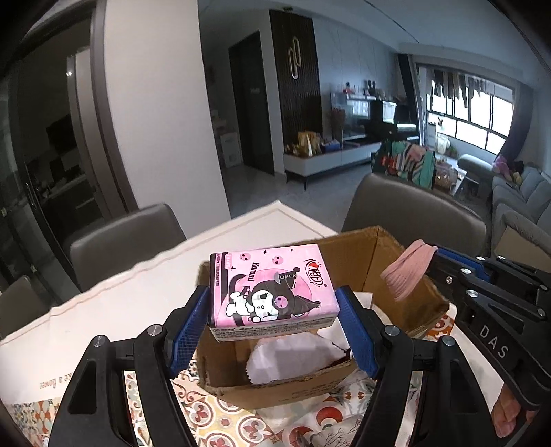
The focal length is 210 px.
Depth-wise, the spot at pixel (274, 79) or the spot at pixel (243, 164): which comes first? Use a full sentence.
Comparing the spot at pixel (274, 79) with the spot at pixel (243, 164), the nearer to the camera is the spot at pixel (274, 79).

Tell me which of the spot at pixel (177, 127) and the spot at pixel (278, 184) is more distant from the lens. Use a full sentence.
Seen from the camera, of the spot at pixel (177, 127) and the spot at pixel (278, 184) the further one is the spot at pixel (278, 184).

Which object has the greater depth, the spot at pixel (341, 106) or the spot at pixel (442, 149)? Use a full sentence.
Checking the spot at pixel (341, 106) against the spot at pixel (442, 149), the farther from the camera turns out to be the spot at pixel (442, 149).

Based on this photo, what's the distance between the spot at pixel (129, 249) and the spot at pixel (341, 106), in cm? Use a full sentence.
In the real scene, the spot at pixel (129, 249) and the spot at pixel (341, 106) are separated by 307 cm, point to point.

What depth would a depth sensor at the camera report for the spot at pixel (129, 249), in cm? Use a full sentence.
The spot at pixel (129, 249) lies at roughly 48 cm from the camera.

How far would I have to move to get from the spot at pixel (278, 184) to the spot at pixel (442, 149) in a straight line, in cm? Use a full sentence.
As the crow flies, the spot at pixel (278, 184) to the spot at pixel (442, 149) is 443 cm.

